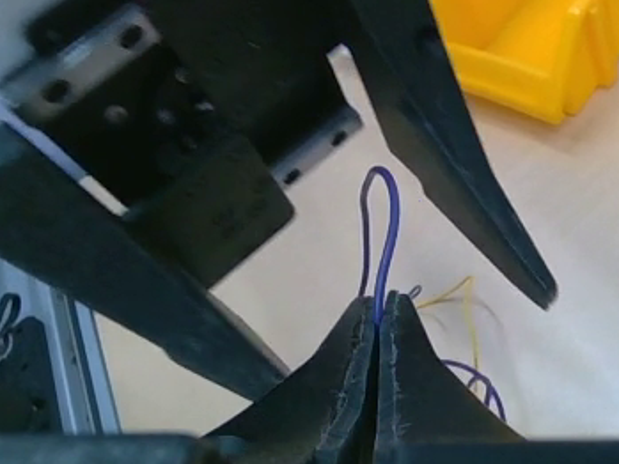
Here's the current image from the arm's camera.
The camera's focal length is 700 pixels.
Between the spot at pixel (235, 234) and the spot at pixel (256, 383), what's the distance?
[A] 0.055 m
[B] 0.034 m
[A]
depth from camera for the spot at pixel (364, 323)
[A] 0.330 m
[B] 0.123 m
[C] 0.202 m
[B]
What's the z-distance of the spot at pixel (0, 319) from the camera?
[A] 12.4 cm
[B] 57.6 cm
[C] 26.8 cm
[B]
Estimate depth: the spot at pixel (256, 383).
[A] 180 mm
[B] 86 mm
[A]
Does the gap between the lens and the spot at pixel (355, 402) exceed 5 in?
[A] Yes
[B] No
[B]
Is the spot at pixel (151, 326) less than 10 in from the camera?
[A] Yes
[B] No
[A]
